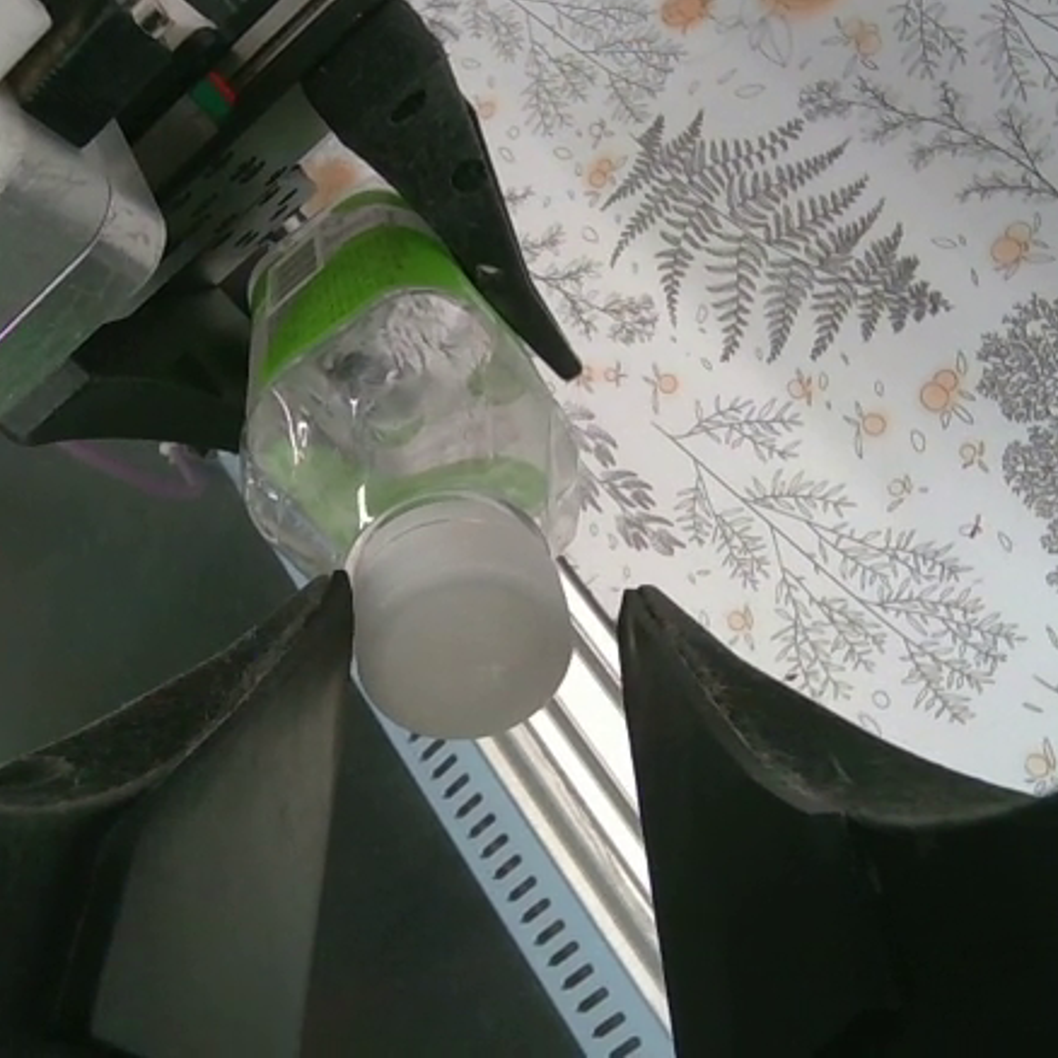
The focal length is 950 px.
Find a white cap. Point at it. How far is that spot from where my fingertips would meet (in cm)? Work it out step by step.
Where the fingertips would meet: at (483, 597), depth ≈ 14.9 cm
White cap: at (455, 580), depth ≈ 13.2 cm
Forward = object depth - fingertip depth = 13.2 - 14.9 = -1.7 cm
Right of the fingertips ≈ -0.4 cm
Down from the fingertips ≈ -0.4 cm
Distance = √(forward² + right² + down²) = √((-1.7)² + (-0.4)² + (-0.4)²) = 1.8 cm
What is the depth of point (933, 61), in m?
0.374
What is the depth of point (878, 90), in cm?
38.4
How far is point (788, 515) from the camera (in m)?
0.389
